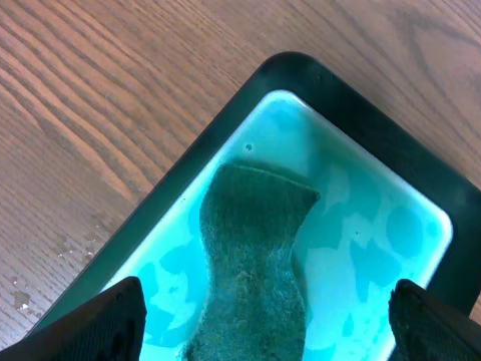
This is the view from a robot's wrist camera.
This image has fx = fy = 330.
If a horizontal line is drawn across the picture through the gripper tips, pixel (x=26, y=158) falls above it.
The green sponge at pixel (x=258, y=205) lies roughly 9 centimetres from the fingertips.
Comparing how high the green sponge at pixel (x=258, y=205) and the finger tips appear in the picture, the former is higher.
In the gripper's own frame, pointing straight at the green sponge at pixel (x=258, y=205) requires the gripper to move down.
